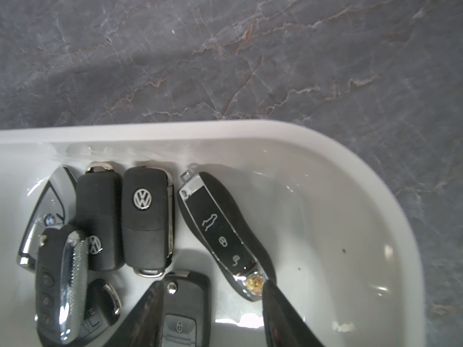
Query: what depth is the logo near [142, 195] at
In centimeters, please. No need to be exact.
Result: 12 centimeters
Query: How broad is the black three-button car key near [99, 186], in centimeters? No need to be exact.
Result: 3 centimeters
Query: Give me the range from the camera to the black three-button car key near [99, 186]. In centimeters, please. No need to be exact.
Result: 13 centimeters
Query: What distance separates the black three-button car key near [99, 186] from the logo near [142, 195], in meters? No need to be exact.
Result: 0.03 meters
